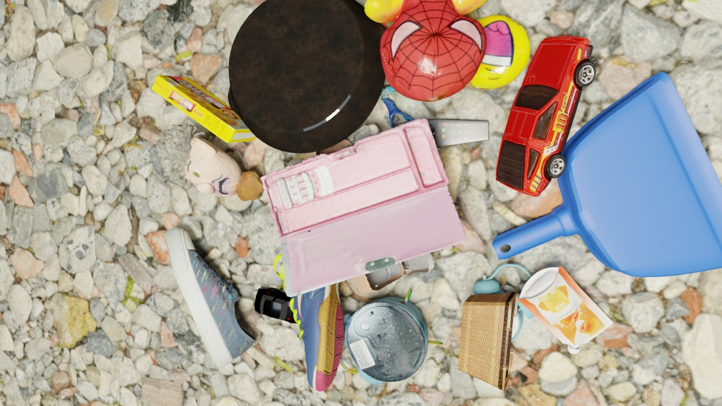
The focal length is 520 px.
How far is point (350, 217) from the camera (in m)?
0.627
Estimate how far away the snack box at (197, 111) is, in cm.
77.9
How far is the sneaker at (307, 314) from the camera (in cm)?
73.5
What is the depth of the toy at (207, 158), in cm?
78.5
